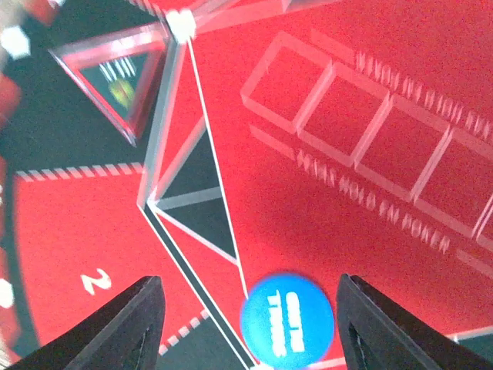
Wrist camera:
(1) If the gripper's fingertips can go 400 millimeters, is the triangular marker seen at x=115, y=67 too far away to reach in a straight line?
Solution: no
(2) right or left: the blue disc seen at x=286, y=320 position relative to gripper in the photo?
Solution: right
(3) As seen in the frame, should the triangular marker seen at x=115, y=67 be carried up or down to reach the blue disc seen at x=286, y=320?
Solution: down
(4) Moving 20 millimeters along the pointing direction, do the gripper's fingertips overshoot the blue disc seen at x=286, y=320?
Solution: no
